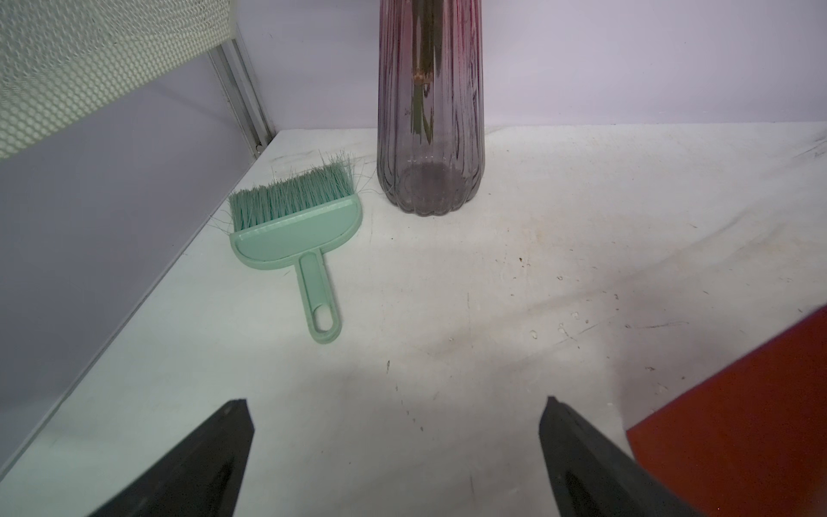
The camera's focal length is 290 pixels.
end effector lateral offset to the green brush near (297, 218) (cm; positive means right):
-10.4
remaining TCP advance to the green brush near (297, 218) (cm):
19.8
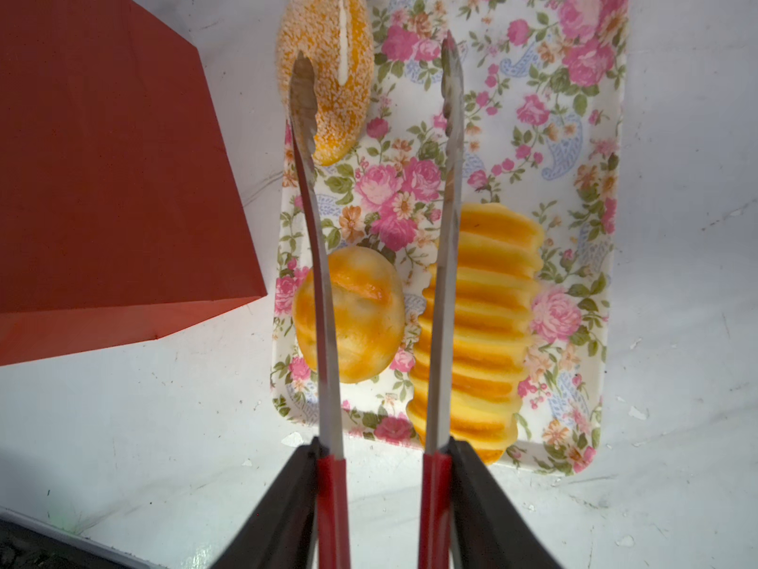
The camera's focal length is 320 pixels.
end effector lateral offset to the speckled bun near (311, 30) (cm; positive means right):
-4.2
remaining TCP advance to the speckled bun near (311, 30) (cm):
16.6
